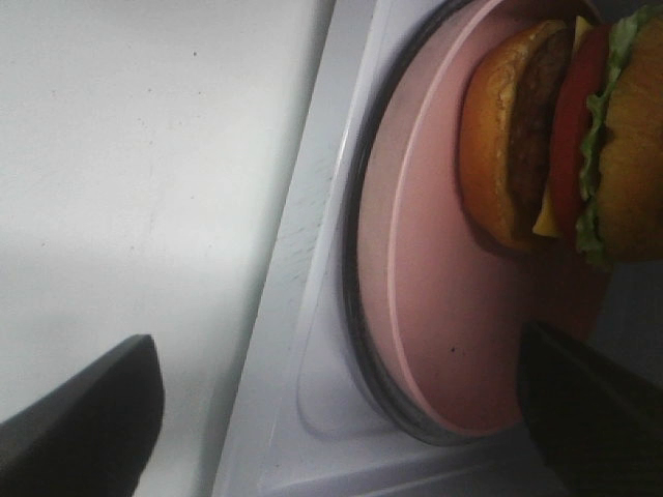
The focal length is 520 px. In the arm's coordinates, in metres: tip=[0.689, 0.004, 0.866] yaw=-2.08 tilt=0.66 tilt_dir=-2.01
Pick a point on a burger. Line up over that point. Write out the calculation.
Burger: pixel (560, 140)
Where the gripper would land: (149, 235)
Error right in the picture: about 0.132 m
Error up in the picture: about 0.037 m
Picture right, in the arm's axes = (cos(yaw), sin(yaw)) = (cos(-2.08), sin(-2.08)) = (-0.487, -0.873)
Picture up, in the arm's axes = (-sin(yaw), cos(yaw)) = (0.873, -0.487)
Move = error right * picture right + error up * picture up = 0.132 * (-0.487, -0.873) + 0.037 * (0.873, -0.487) = (-0.032, -0.133) m
Target = tip + move = (0.689, 0.004) + (-0.032, -0.133) = (0.657, -0.129) m
Length of the move = sqrt((-0.032)^2 + (-0.133)^2) = 0.137 m
Lined up to begin with (within 0.02 m)? 0.137 >= 0.02, so no
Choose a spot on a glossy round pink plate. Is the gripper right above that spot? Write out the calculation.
Glossy round pink plate: pixel (448, 299)
Where the gripper would land: (149, 235)
Error right in the picture: about 0.128 m
Error up in the picture: about -0.048 m
Picture right, in the arm's axes = (cos(yaw), sin(yaw)) = (cos(-2.08), sin(-2.08)) = (-0.487, -0.873)
Picture up, in the arm's axes = (-sin(yaw), cos(yaw)) = (0.873, -0.487)
Move = error right * picture right + error up * picture up = 0.128 * (-0.487, -0.873) + (-0.048) * (0.873, -0.487) = (-0.104, -0.088) m
Target = tip + move = (0.689, 0.004) + (-0.104, -0.088) = (0.585, -0.084) m
Length of the move = sqrt((-0.104)^2 + (-0.088)^2) = 0.136 m
Lined up (within 0.02 m)? 0.136 >= 0.02, so no
